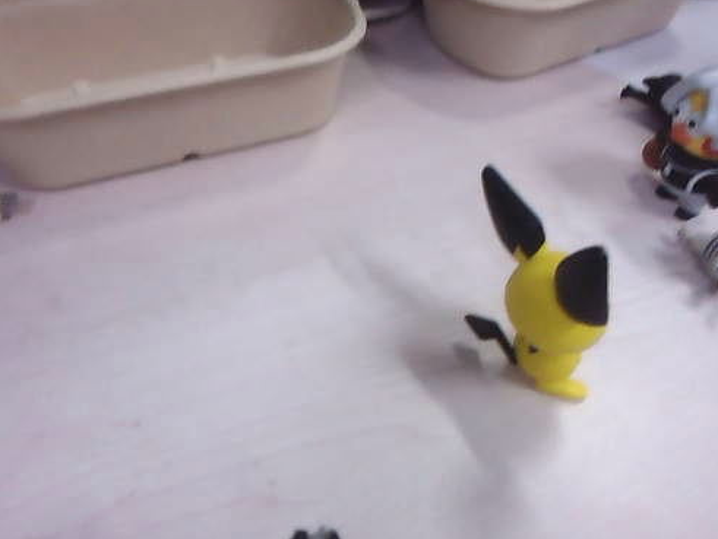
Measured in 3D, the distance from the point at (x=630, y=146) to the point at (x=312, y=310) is 18.2 cm.
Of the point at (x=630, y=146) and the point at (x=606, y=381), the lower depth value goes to the point at (x=606, y=381).
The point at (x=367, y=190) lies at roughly 29.4 cm from the camera.
